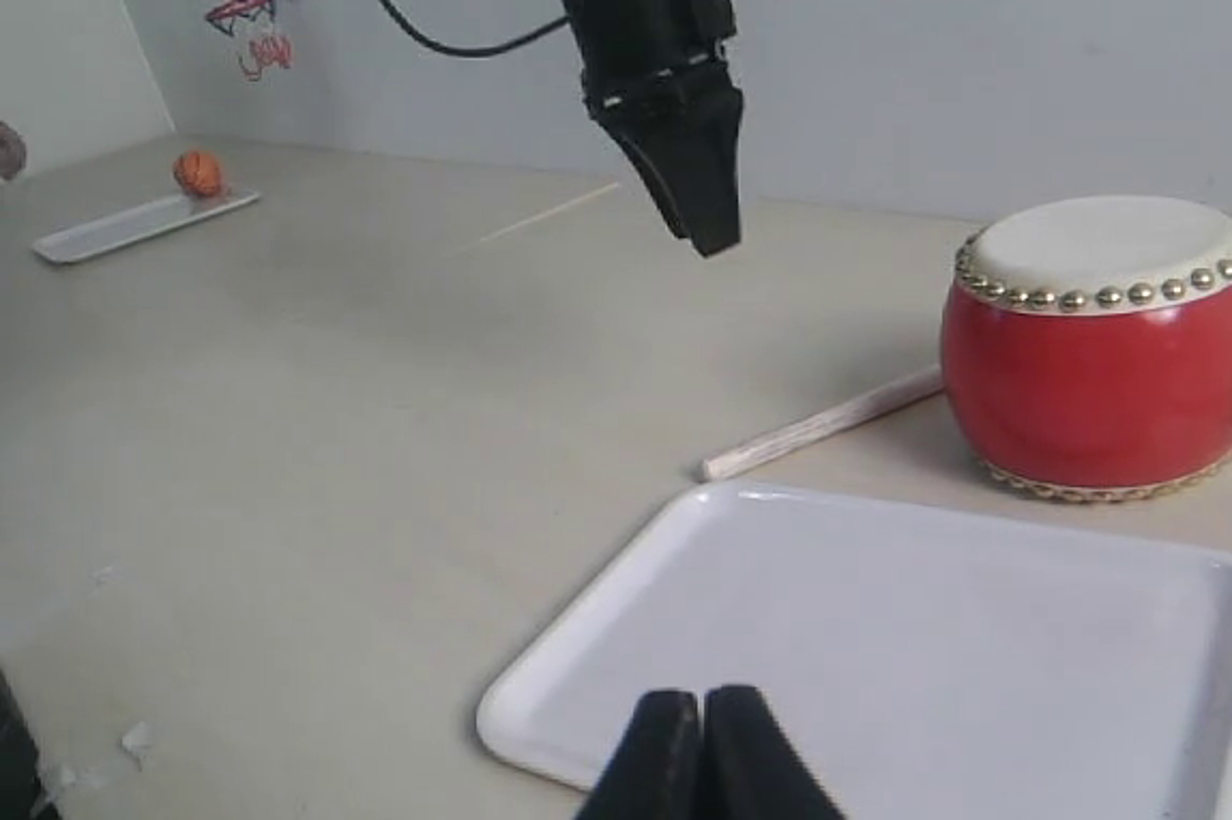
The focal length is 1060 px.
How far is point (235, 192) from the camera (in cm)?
135.5
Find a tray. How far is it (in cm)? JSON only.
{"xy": [1022, 703], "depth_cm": 38.1}
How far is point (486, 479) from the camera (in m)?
0.596
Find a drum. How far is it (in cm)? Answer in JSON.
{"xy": [1108, 323], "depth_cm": 42.7}
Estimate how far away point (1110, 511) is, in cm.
47.1
